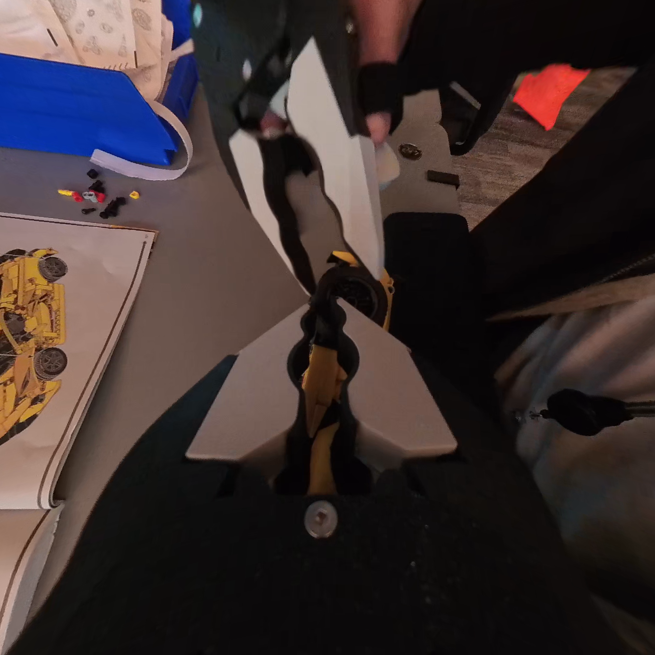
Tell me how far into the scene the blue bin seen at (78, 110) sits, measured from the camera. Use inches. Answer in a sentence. The blue bin seen at (78, 110) lies at roughly 11 in from the camera.
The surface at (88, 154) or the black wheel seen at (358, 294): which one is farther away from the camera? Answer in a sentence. Depth comparison of the surface at (88, 154) and the black wheel seen at (358, 294): the farther is the surface at (88, 154).
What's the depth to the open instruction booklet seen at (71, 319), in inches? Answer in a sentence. The z-distance from the camera to the open instruction booklet seen at (71, 319) is 10 in.
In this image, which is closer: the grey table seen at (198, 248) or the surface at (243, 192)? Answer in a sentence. Of the grey table seen at (198, 248) and the surface at (243, 192), the lower depth value goes to the surface at (243, 192).
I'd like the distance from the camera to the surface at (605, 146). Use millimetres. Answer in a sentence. The surface at (605, 146) lies at roughly 187 mm from the camera.
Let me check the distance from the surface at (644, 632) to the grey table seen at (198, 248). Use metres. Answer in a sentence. A string stretched from the surface at (644, 632) to the grey table seen at (198, 248) would measure 0.44 m.
